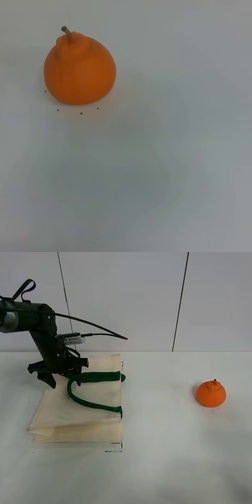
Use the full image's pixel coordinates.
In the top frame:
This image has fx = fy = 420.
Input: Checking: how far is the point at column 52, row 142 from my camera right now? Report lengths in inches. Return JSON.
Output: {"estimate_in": 18.8}
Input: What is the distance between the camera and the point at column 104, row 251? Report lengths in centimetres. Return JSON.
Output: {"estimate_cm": 38.8}
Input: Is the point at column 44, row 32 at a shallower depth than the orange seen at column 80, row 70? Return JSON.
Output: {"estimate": false}
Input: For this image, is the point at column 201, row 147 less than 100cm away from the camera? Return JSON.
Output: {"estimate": true}
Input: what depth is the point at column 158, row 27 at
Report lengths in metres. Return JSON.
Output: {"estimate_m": 0.631}
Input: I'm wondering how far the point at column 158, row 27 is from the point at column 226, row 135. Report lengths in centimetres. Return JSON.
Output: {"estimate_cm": 22.4}
